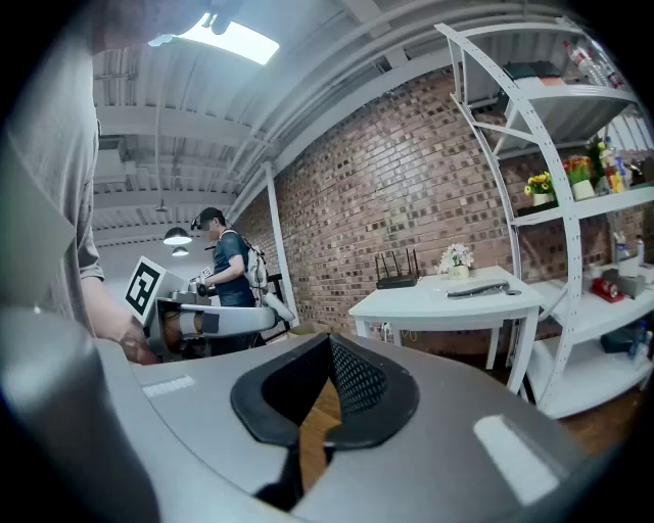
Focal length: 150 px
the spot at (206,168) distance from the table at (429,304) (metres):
3.174
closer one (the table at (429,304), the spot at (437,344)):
table at (429,304)
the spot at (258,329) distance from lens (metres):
0.136
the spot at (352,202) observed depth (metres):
1.322
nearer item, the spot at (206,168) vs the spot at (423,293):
spot at (423,293)
